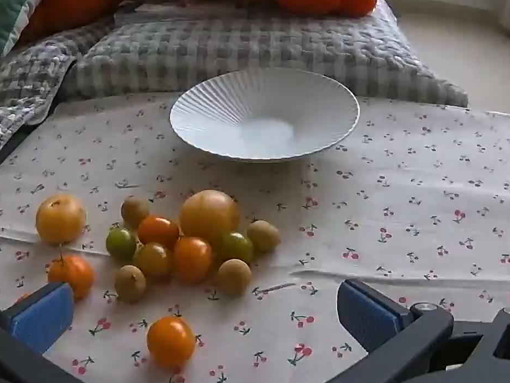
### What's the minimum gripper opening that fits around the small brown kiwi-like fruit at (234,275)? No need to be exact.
roughly 1 inch

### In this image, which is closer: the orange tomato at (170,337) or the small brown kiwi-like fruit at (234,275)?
the orange tomato

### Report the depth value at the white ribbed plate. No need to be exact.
roughly 20 inches

